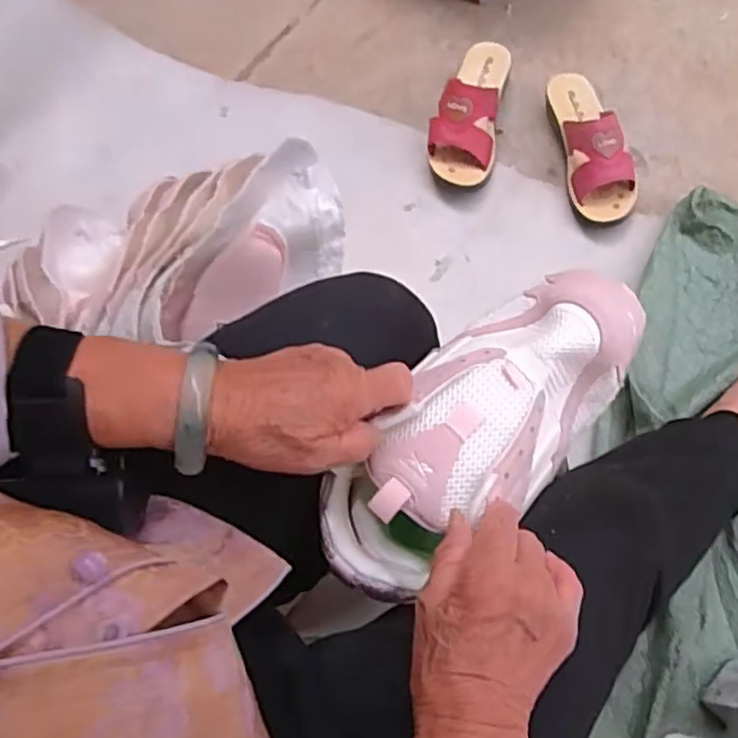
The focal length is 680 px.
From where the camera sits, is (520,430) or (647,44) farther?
(647,44)

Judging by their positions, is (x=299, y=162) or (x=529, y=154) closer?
(x=299, y=162)

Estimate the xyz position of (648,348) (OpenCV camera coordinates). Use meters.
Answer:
(0.313, -0.022, 0.718)

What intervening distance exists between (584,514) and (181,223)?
36.3 cm

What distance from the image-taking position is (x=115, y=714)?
233 mm

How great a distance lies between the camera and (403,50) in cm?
104.1

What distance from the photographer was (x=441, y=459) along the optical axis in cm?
39.0

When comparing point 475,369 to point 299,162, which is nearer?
point 475,369

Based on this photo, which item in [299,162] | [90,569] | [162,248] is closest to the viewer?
[90,569]

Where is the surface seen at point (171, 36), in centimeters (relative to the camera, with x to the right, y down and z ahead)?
(-28.2, -49.8, 113.8)

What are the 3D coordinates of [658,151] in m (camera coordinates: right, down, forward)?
(0.389, -0.290, 0.873)

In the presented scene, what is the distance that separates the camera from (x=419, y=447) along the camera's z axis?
0.395 m

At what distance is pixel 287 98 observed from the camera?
1.007 meters

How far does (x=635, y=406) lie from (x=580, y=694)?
39.2 centimetres

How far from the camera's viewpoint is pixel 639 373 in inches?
27.53

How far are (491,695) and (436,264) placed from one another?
2.100 ft

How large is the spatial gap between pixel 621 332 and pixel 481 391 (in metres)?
0.105

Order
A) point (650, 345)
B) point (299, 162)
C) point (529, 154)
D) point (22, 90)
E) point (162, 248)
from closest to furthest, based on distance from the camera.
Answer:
1. point (162, 248)
2. point (299, 162)
3. point (650, 345)
4. point (529, 154)
5. point (22, 90)

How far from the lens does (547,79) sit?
0.914 metres

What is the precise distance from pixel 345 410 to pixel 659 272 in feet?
1.851

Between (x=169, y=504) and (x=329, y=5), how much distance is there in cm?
92.8

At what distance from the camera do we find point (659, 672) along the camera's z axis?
614 millimetres

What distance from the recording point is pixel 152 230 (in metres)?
0.564
